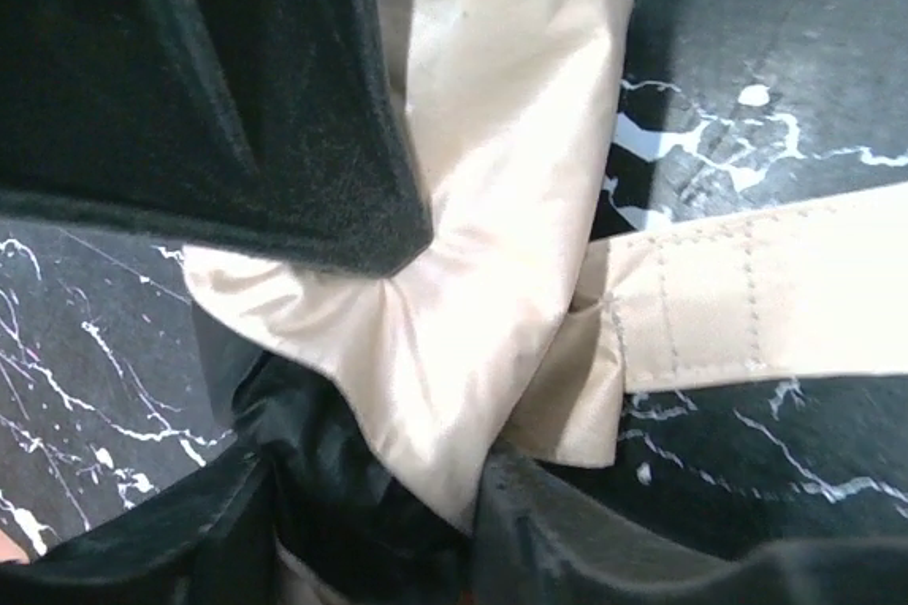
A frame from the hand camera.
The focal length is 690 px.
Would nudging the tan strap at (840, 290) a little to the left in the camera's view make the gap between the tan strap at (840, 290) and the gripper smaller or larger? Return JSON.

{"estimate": "smaller"}

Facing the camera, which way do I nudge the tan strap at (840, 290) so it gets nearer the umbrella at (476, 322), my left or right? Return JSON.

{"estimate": "right"}

